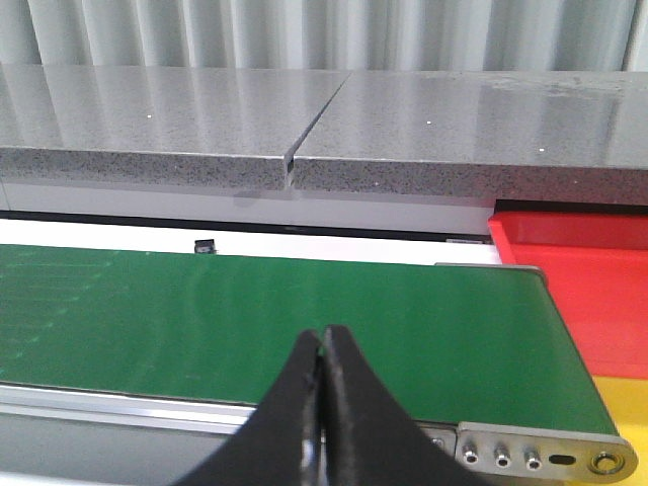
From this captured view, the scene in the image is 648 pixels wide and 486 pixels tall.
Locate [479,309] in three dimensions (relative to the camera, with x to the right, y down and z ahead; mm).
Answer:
(103, 50, 324)

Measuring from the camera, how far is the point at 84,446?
283mm

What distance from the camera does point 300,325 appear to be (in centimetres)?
31.2

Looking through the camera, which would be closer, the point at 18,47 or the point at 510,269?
the point at 510,269

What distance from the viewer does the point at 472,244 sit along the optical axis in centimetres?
54.7

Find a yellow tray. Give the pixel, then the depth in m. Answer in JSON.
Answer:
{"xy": [623, 406], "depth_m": 0.324}

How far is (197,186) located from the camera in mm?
562

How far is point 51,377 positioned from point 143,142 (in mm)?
367

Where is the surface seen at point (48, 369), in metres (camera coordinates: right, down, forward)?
(-0.152, 0.077, 0.281)

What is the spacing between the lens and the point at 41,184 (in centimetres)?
60.2

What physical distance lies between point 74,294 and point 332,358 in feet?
1.003

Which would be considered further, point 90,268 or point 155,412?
point 90,268

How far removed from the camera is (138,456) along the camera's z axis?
280 mm

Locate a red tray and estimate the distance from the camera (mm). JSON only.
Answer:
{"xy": [577, 294], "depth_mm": 459}

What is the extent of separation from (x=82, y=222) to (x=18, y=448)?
14.78 inches

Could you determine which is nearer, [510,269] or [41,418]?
[41,418]

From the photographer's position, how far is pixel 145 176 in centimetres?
56.4

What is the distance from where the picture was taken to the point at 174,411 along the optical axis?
0.260 metres

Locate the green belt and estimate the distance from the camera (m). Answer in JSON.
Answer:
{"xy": [254, 324], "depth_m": 0.313}

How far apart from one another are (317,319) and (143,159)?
0.336m
